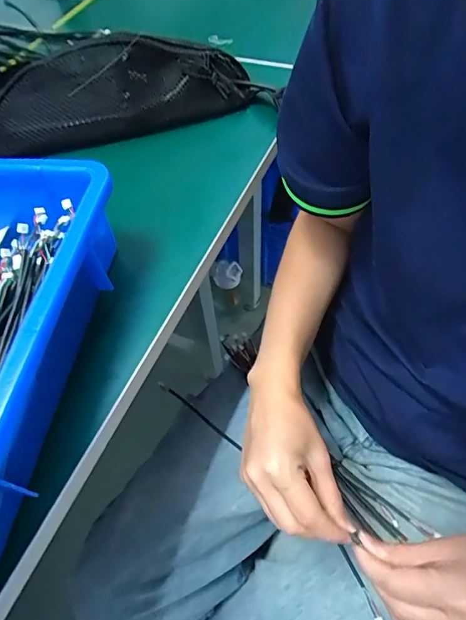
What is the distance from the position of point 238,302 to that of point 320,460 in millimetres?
767

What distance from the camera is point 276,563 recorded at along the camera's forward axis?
0.438 metres

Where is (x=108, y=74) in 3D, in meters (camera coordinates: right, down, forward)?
(-0.122, -0.231, 0.396)

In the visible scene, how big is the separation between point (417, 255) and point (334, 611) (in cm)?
33.1

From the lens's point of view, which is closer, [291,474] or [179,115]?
[291,474]

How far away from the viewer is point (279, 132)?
1.074 ft

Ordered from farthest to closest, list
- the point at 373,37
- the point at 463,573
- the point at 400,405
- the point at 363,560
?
the point at 400,405
the point at 363,560
the point at 463,573
the point at 373,37

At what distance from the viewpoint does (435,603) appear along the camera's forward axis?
0.843 feet

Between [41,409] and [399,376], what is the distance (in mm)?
297

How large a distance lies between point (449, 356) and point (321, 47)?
0.244 m

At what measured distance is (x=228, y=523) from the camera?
424 mm

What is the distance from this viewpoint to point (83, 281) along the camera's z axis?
0.887 feet

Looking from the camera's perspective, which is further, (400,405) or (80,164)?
(400,405)

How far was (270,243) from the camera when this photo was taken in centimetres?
103.7

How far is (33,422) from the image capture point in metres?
0.254

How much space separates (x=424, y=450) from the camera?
1.264 feet

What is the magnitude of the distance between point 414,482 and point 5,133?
525 millimetres

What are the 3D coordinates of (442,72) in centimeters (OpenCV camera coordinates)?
(10.8, -12.4, 21.8)

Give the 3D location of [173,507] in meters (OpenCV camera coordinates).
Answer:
(-0.058, 0.190, 0.404)

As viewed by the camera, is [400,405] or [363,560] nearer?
[363,560]

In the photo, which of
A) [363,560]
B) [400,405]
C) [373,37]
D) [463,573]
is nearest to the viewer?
[373,37]

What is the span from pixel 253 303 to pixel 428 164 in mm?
873

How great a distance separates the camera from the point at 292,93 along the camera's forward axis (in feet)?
0.958
